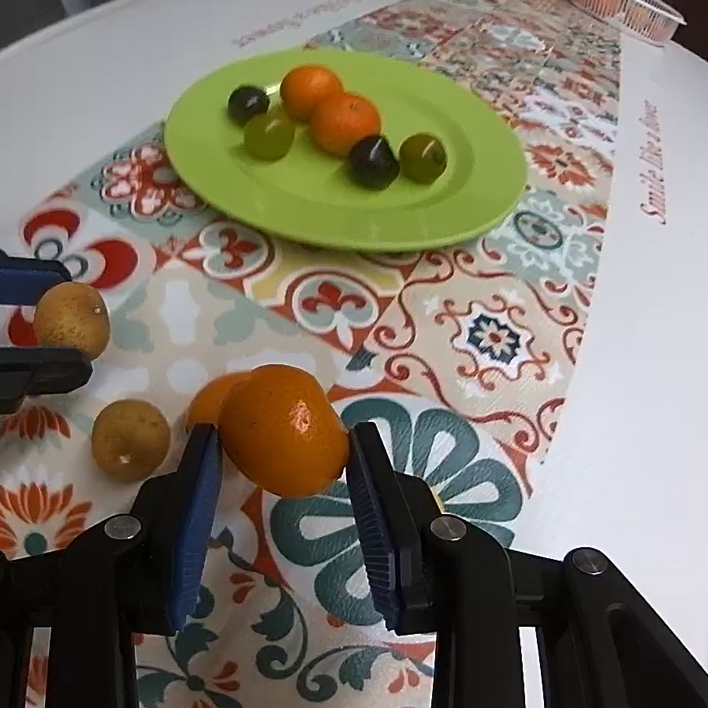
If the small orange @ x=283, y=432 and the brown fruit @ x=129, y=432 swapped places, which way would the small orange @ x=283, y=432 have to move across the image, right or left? Left.
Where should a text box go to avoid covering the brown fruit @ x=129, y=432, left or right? Right.
